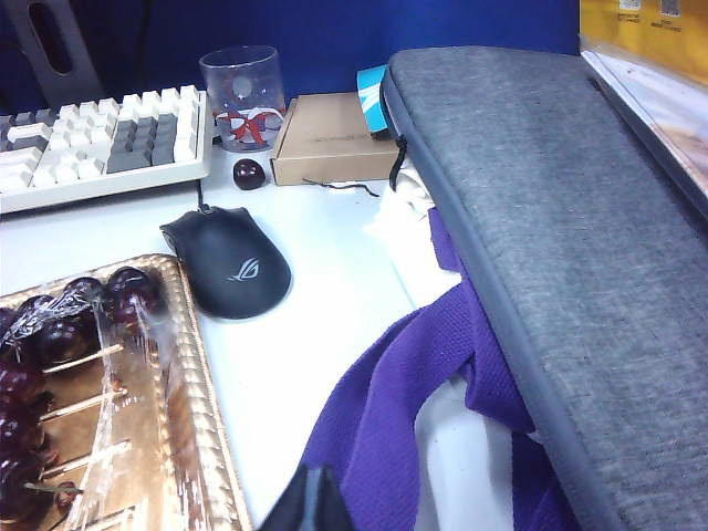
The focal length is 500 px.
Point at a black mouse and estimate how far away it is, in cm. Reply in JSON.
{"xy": [228, 259], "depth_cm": 31.7}
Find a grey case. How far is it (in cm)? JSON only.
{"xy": [531, 221], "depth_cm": 22.0}
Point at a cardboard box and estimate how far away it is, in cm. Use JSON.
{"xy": [332, 138], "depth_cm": 46.6}
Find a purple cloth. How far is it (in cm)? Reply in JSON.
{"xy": [377, 433], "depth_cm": 19.8}
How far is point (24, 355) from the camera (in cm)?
28.3
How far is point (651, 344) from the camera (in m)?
0.179
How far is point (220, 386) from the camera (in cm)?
27.2
